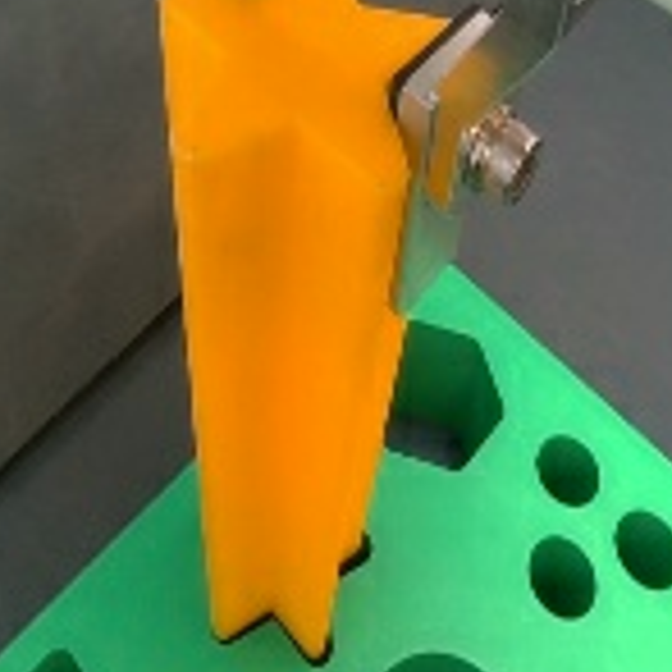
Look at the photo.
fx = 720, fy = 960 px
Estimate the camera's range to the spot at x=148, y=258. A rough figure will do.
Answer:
35 cm
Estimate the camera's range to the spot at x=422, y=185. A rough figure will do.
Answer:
11 cm
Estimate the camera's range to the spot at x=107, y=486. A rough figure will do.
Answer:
31 cm
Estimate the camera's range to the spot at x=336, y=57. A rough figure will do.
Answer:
12 cm
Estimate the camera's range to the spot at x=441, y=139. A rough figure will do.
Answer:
11 cm
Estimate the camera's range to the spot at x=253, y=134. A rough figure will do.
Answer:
11 cm
